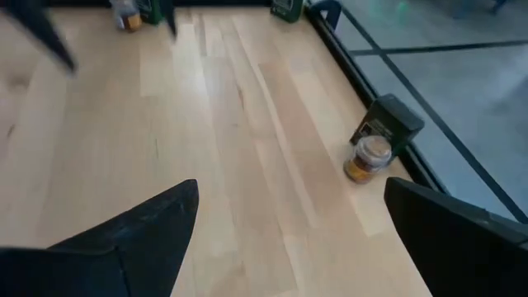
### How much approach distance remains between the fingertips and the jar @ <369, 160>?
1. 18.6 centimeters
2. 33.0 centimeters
1

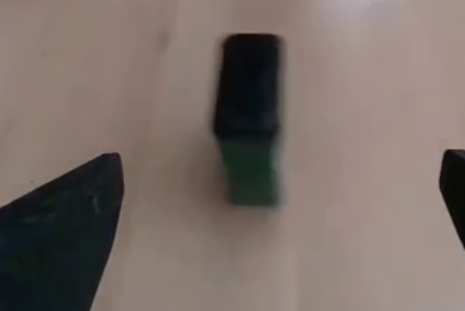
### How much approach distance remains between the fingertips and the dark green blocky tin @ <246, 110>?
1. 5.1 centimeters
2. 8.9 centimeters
2

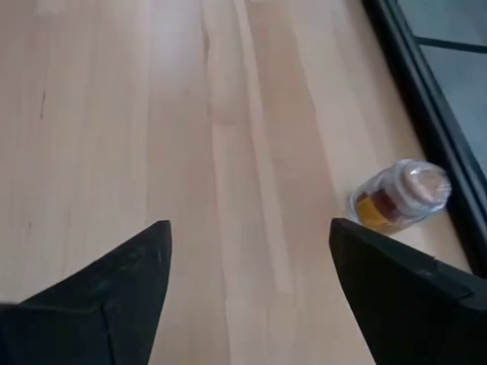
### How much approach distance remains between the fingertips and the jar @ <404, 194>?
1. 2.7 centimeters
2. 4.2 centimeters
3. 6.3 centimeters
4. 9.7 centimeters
4

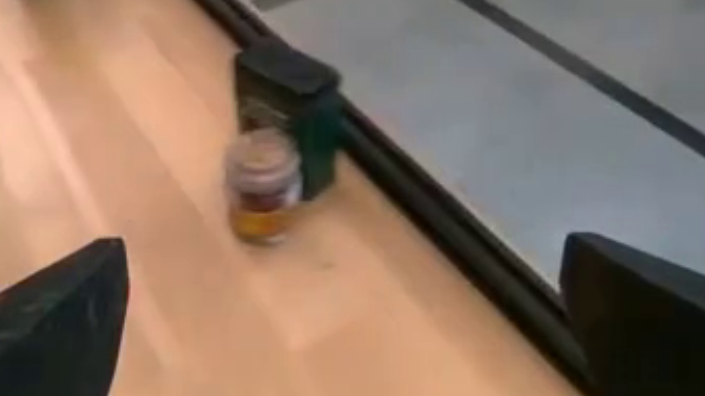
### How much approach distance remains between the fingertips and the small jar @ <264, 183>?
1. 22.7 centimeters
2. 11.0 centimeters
1

